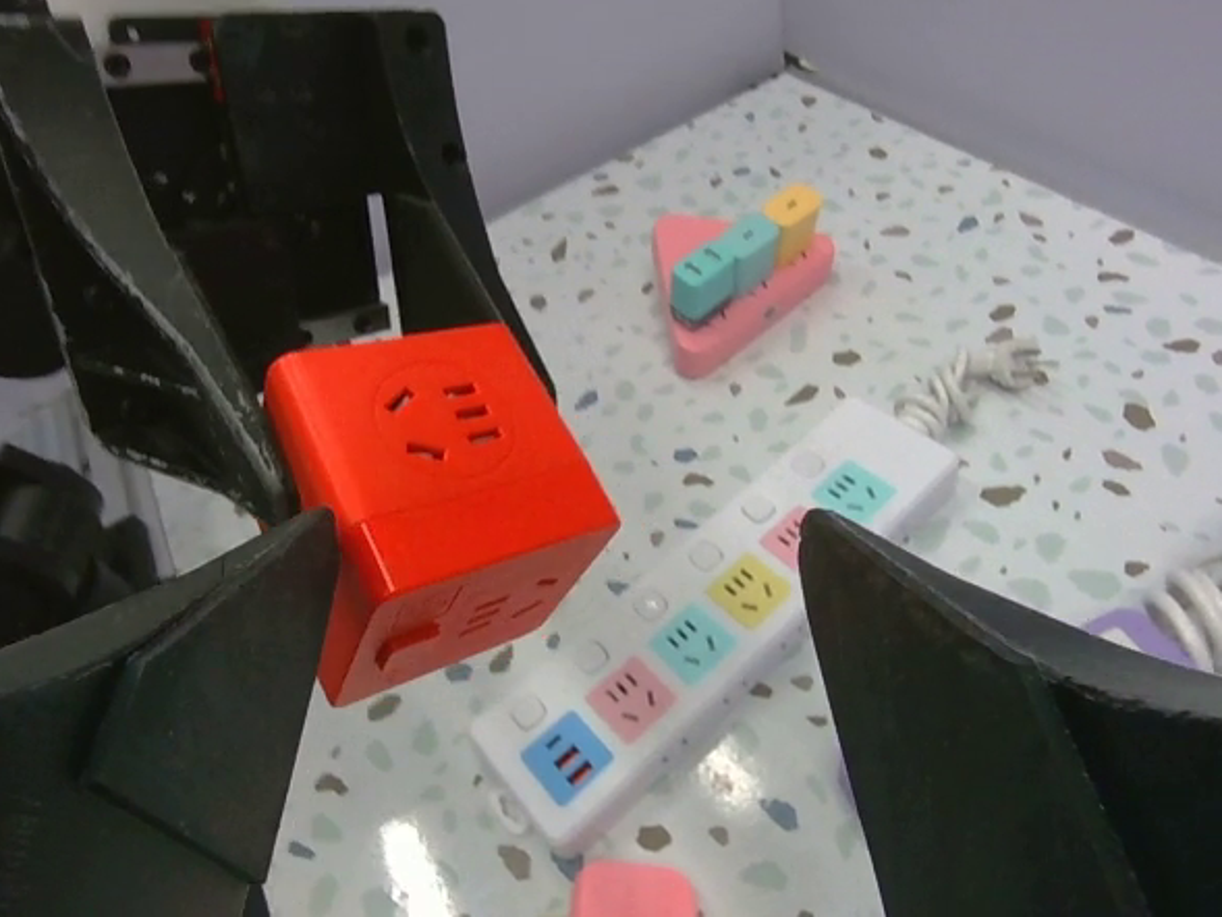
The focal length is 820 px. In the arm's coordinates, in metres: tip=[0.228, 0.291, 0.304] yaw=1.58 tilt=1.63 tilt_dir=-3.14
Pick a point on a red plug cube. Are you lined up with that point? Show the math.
Red plug cube: pixel (430, 438)
Going straight down, the gripper lands at: (707, 913)
Offset right in the image ≈ -0.028 m
Offset up in the image ≈ 0.024 m
Image right, in the arm's axes = (cos(yaw), sin(yaw)) = (cos(1.58), sin(1.58)) = (-0.009, 1.000)
Image up, in the arm's axes = (-sin(yaw), cos(yaw)) = (-1.000, -0.009)
Move = offset right × image right + offset up × image up = -0.028 × (-0.009, 1.000) + 0.024 × (-1.000, -0.009) = (-0.024, -0.028) m
Goal = tip + move = (0.228, 0.291) + (-0.024, -0.028) = (0.204, 0.263) m
Length of the move = √((-0.024)² + (-0.028)²) = 0.037 m
Lined up (within 0.02 m)? 0.037 ≥ 0.02, so no
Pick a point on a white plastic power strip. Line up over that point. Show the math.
White plastic power strip: pixel (633, 700)
Going straight down, the gripper lands at: (707, 913)
Offset right in the image ≈ -0.024 m
Offset up in the image ≈ 0.088 m
Image right, in the arm's axes = (cos(yaw), sin(yaw)) = (cos(1.58), sin(1.58)) = (-0.009, 1.000)
Image up, in the arm's axes = (-sin(yaw), cos(yaw)) = (-1.000, -0.009)
Move = offset right × image right + offset up × image up = -0.024 × (-0.009, 1.000) + 0.088 × (-1.000, -0.009) = (-0.088, -0.025) m
Goal = tip + move = (0.228, 0.291) + (-0.088, -0.025) = (0.140, 0.266) m
Length of the move = √((-0.088)² + (-0.025)²) = 0.091 m
Lined up before the move (within 0.02 m)? 0.091 ≥ 0.02, so no
